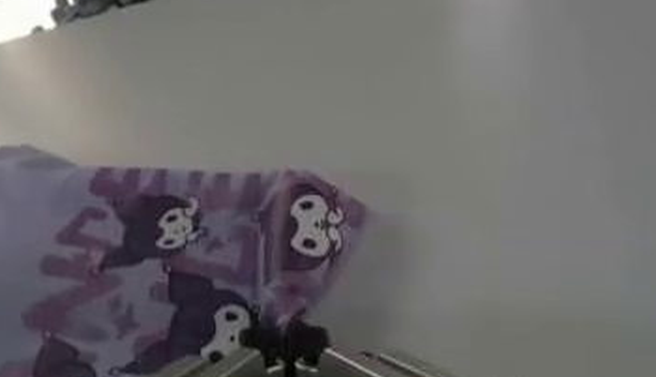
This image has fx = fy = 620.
1. What is the distance between the camera and the point at (156, 75)?
432 millimetres.
2. Check if the point at (21, 75) is closer to camera than the printed fabric at pixel (19, 338). Write 1 for yes and 0 for no.
0
3. Need to know how much deeper the point at (96, 139) is than the point at (482, 126).
98 millimetres.
4. Estimate the camera's range to the point at (492, 259).
237 millimetres.
5. Compute the depth of the point at (113, 316) in camera coordinates.
240 millimetres.
6. please estimate depth for the point at (581, 209)
244 millimetres.
